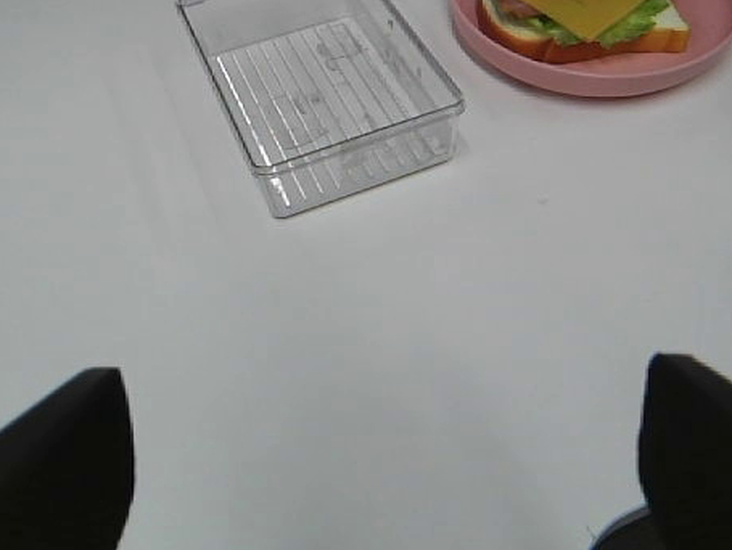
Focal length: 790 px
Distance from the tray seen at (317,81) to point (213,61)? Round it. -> The distance is about 3 in.
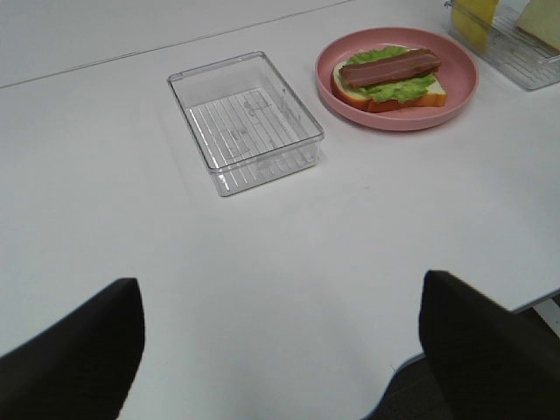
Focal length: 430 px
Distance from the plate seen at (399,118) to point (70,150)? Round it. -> The distance is about 16 in.
